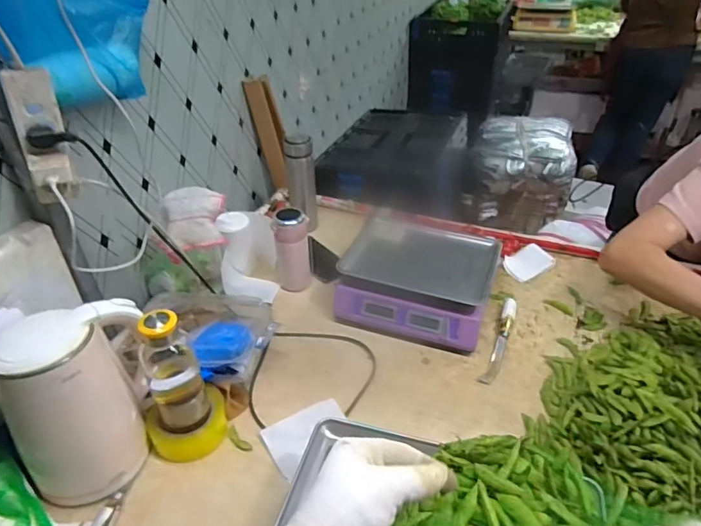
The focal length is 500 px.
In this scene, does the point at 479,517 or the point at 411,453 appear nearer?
the point at 411,453

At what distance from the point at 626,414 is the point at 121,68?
2.999ft

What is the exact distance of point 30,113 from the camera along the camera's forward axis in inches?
25.45

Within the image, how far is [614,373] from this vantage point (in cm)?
78.0

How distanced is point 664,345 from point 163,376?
842 mm

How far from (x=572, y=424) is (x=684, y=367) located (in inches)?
9.11

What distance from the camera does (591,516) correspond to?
1.510ft

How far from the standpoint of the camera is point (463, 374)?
85.2cm

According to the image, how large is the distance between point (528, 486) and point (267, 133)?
40.91 inches

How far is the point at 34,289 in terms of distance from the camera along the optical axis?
74.8 cm

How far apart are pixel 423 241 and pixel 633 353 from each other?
0.403m

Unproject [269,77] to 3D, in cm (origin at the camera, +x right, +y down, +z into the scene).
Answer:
(-21.2, -48.5, 131.4)

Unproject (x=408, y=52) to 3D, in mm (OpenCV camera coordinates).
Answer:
(295, -1058, 2525)

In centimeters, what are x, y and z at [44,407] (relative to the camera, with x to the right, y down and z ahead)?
(-36.1, 17.1, 59.7)

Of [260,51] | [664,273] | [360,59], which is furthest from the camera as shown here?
[360,59]

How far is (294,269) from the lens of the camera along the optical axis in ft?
3.304

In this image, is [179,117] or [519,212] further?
[519,212]

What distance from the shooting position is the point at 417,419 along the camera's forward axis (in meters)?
0.780

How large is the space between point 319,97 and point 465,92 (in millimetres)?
1105

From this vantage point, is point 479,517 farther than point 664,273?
No

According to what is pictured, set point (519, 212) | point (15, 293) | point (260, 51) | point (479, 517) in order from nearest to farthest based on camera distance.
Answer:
point (479, 517)
point (15, 293)
point (260, 51)
point (519, 212)

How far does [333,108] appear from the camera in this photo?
5.802ft

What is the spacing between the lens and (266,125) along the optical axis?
4.156 feet
